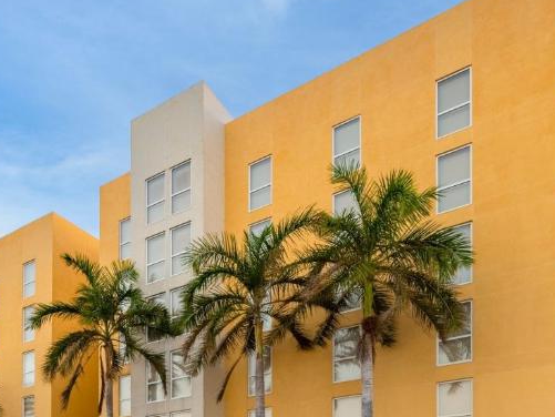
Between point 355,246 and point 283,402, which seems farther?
point 283,402

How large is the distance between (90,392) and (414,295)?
25.2 meters

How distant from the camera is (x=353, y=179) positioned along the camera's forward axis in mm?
24978

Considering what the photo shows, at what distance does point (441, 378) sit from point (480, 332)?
1.94m

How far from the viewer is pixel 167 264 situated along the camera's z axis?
118ft

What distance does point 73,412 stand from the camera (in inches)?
1714

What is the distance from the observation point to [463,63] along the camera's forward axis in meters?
28.7

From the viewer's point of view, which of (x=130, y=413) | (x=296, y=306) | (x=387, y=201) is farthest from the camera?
(x=130, y=413)

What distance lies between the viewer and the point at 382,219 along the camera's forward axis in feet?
79.9

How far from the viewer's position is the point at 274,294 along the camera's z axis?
1171 inches

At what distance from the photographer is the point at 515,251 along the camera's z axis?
86.6 feet

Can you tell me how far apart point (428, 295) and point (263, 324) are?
24.9 feet

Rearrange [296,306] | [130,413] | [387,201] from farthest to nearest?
[130,413], [296,306], [387,201]

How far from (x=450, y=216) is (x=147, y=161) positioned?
48.5 feet

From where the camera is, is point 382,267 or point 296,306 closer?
point 382,267

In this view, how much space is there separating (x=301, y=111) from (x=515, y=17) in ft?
28.7

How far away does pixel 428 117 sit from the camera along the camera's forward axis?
96.4 feet

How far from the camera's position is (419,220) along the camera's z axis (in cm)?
2700

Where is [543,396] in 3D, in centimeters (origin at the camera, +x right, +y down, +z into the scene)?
(740, 527, 2496)

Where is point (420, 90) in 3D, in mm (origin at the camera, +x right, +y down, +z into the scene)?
(4677, -3877, 29743)

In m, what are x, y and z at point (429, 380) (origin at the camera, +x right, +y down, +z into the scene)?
(4.71, 5.39, 27.47)

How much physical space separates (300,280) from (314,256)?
7.33 feet

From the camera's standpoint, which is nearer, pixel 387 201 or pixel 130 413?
pixel 387 201
